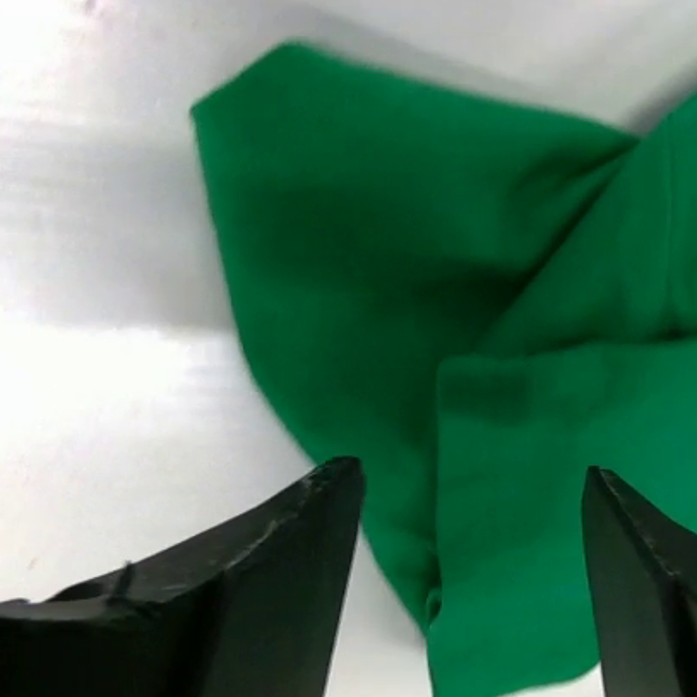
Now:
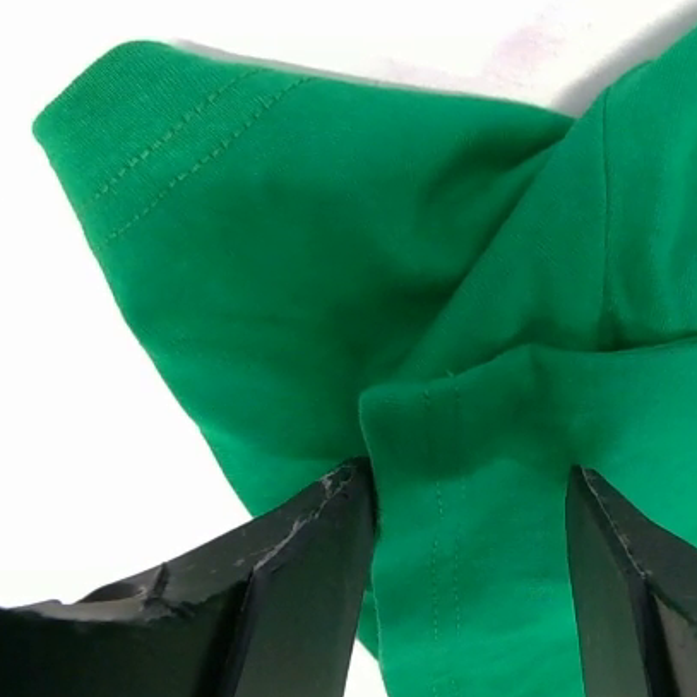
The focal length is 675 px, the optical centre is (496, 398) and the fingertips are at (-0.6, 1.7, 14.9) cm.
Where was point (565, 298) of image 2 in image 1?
[633, 293]
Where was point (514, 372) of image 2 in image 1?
[583, 357]
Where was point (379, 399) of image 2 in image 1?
[455, 371]
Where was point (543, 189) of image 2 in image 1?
[614, 198]
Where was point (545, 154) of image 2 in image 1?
[615, 166]
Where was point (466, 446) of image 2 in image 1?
[528, 420]
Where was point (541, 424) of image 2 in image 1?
[600, 404]
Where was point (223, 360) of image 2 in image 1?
[307, 331]
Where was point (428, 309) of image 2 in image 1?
[504, 293]
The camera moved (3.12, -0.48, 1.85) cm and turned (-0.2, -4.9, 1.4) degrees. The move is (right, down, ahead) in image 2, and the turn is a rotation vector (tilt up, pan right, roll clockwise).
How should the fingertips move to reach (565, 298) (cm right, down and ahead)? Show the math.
Same point in image 1: (633, 293)
Lens distortion: small
Without the rotation = (633, 293) rotated by (0.2, 4.9, -1.4) degrees = (692, 284)
Disparity in x = 692 - 565 = 127 px
Pixels from centre = 692 - 496 = 196 px
Depth = (focal length * move right - pixels from centre * move ahead) / disparity = (675 * 3.12 - 196 * 1.85) / 127 = (2106 - 362.6) / 127 = 1743.4 / 127 = 13.7 cm
Right of the camera = (x - centre x) * depth / focal length = (565 - 496) * 13.7 / 675 = 1.4 cm
Down from the camera = (y - centre y) * depth / focal length = (298 - 398) * 13.7 / 675 = -2.0 cm
Offset = (right, down, depth) - fingertips = (1.4, -2.0, 13.7) - (-0.6, 1.7, 14.9) = (2.0, -3.7, -1.2) cm
If I closed now, would that point be between the fingertips? no
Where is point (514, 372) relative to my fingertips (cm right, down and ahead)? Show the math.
Same point in image 1: (583, 357)
Lens distortion: small
Without the rotation = (583, 357) rotated by (0.2, 4.9, -1.4) degrees = (641, 351)
Disparity in x = 641 - 514 = 127 px
Pixels from centre = 641 - 496 = 145 px
Depth = (focal length * move right - pixels from centre * move ahead) / disparity = (675 * 3.12 - 145 * 1.85) / 127 = (2106 - 268.25) / 127 = 1837.75 / 127 = 14.5 cm
Right of the camera = (x - centre x) * depth / focal length = (514 - 496) * 14.5 / 675 = 0.4 cm
Down from the camera = (y - centre y) * depth / focal length = (372 - 398) * 14.5 / 675 = -0.6 cm
Offset = (right, down, depth) - fingertips = (0.4, -0.6, 14.5) - (-0.6, 1.7, 14.9) = (1.0, -2.3, -0.4) cm
If I closed now, would that point be between the fingertips? maybe
